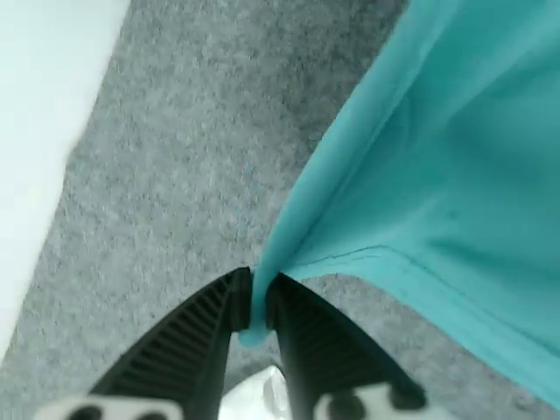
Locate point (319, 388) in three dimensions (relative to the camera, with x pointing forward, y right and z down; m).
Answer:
(0.084, 0.010, 0.038)

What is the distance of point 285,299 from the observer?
11.8 cm

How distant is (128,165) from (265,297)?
0.466ft

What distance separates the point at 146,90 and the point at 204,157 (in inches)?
1.87

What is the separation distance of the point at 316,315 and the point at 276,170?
117 mm

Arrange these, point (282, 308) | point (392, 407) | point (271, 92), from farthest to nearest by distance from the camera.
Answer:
point (271, 92)
point (282, 308)
point (392, 407)

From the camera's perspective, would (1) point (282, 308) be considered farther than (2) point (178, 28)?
No

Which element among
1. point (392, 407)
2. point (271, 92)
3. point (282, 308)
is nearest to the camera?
point (392, 407)

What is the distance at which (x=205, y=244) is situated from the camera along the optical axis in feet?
0.779

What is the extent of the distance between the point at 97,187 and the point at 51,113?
0.167 feet

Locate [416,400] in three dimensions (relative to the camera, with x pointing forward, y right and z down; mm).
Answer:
(76, 27, 37)

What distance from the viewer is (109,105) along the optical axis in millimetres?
226

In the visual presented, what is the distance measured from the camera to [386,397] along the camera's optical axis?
0.076 meters

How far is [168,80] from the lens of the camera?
0.213m

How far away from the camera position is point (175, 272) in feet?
0.816

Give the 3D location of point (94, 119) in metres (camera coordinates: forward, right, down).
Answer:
(0.231, -0.102, -0.051)

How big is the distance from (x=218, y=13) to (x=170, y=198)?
10.3cm

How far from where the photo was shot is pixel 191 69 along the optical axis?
20.9cm

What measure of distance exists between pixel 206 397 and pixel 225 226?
0.491 feet

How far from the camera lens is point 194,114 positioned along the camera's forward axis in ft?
0.705

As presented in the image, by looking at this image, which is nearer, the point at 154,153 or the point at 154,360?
the point at 154,360

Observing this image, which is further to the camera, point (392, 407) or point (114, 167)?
point (114, 167)

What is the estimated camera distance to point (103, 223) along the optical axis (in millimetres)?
255
